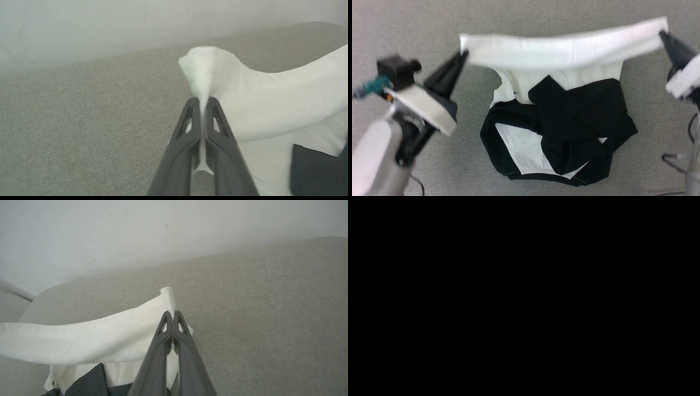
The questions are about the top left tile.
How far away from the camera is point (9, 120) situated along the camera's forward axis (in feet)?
0.891

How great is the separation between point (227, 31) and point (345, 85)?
1.512 feet

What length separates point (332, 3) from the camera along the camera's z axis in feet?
2.351

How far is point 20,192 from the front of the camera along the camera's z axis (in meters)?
0.218

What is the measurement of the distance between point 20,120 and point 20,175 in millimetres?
69

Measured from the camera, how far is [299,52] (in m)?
0.393

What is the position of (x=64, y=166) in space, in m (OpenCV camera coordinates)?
(-0.102, 0.063, 0.234)

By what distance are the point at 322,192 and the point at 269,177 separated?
0.052 metres

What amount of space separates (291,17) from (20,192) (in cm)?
78.6

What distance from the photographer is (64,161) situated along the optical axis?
238 mm

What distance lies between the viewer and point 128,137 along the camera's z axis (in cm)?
25.6

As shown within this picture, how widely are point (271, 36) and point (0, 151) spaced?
1.480 feet

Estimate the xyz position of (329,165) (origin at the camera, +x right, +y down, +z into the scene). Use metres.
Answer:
(0.170, 0.076, 0.229)

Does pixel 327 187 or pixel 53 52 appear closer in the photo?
pixel 327 187

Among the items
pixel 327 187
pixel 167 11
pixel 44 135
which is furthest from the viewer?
pixel 167 11

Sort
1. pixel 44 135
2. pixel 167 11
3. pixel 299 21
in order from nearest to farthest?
1. pixel 44 135
2. pixel 167 11
3. pixel 299 21

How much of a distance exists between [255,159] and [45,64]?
0.450 metres

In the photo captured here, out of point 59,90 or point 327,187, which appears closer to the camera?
point 327,187

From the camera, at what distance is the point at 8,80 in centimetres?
31.7

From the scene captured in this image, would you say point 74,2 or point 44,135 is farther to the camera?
point 74,2

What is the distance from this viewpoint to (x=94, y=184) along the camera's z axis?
0.731ft

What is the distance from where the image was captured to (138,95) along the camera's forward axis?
11.79 inches

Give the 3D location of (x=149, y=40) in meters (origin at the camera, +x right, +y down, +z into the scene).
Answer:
(-0.059, -0.139, 0.541)
